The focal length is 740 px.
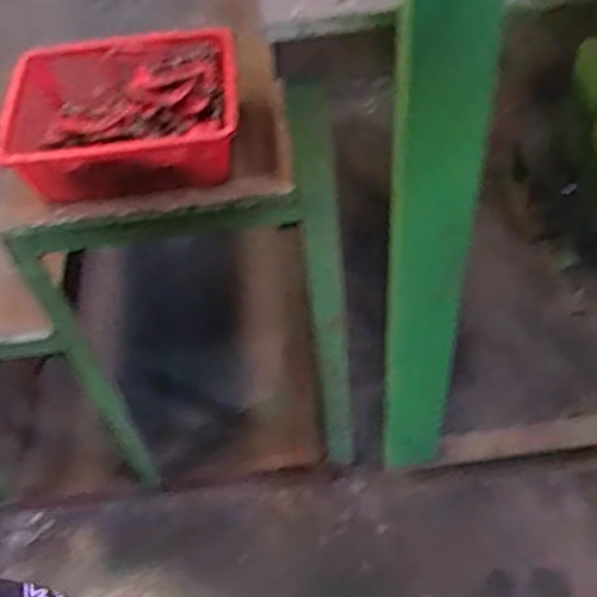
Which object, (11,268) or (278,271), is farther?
(278,271)

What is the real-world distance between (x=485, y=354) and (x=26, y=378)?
1049mm

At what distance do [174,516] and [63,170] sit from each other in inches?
38.55

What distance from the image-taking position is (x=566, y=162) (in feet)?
6.550

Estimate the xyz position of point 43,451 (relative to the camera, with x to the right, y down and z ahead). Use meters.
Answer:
(-0.588, 0.351, 1.727)

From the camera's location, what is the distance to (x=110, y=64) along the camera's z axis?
1040 millimetres

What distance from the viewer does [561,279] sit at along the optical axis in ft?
6.308

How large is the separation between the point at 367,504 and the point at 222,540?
324 millimetres

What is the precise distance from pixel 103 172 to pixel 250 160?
0.302 meters

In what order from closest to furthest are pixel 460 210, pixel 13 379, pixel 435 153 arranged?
pixel 435 153
pixel 460 210
pixel 13 379

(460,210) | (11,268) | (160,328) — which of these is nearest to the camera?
(460,210)

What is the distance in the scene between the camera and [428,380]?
101.7cm

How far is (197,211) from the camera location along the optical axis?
0.984 m

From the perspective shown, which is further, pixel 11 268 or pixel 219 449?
pixel 219 449

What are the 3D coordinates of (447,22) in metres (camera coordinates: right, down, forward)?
(0.122, -0.226, 0.593)

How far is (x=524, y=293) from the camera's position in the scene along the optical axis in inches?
79.01

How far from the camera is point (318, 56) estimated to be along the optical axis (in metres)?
0.827

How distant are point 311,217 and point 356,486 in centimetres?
78.0

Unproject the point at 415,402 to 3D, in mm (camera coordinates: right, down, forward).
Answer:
(166, 148, 1048)

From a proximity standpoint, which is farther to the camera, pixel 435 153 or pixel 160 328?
pixel 160 328

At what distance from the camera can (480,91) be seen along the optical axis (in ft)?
2.179

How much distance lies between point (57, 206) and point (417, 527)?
38.09 inches

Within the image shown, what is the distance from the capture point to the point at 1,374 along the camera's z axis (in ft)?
5.290
